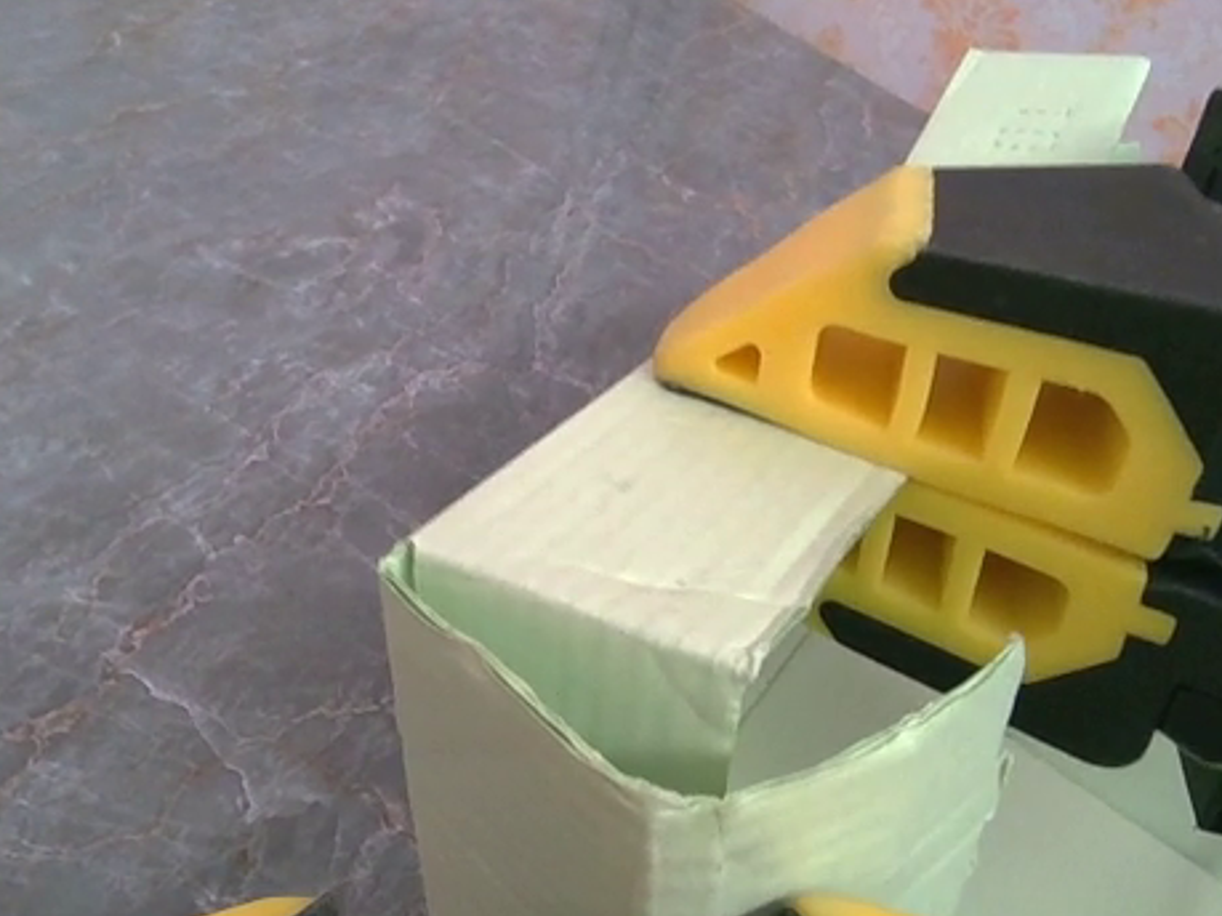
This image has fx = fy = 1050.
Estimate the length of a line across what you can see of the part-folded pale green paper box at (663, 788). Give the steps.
True size ≈ 6.2 cm
Opposite edges: (416, 825), (1003, 739)
Size in the image = √((1003 − 416)² + (825 − 739)²) = 593 px
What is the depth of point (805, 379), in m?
0.120
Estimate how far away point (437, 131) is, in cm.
37.9
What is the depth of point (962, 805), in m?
0.102
